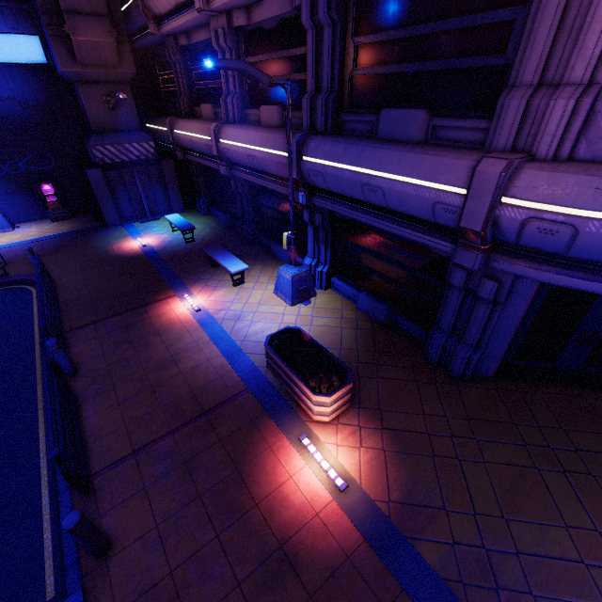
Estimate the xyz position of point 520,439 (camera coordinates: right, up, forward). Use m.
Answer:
(4.23, -2.67, 5.80)

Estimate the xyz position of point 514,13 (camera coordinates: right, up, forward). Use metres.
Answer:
(3.19, 4.30, 4.50)

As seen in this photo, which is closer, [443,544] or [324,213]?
[443,544]

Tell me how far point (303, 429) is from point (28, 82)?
65.9 ft

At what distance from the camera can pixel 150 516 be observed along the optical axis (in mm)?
4824

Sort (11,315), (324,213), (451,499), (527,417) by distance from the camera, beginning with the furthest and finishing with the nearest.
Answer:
(11,315), (324,213), (527,417), (451,499)

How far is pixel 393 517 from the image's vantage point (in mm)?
4762

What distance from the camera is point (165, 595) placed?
4055 mm

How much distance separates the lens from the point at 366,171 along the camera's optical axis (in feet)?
20.4

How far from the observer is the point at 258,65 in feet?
31.7

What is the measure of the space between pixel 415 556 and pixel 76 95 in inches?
824

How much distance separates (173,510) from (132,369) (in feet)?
12.2

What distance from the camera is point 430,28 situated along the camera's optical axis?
5430 millimetres

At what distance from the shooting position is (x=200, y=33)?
11406 millimetres

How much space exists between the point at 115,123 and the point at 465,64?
15.7 meters

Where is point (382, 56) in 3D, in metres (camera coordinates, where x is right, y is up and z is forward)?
(1.72, 5.17, 6.38)

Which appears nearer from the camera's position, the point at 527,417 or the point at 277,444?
the point at 277,444

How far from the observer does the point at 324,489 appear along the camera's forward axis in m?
5.12

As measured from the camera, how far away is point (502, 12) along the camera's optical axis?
459 centimetres

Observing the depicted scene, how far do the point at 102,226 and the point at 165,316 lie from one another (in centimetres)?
999

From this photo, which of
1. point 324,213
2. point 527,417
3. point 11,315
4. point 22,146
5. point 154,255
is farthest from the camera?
point 22,146

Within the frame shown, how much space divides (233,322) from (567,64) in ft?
27.4

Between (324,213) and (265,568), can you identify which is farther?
(324,213)
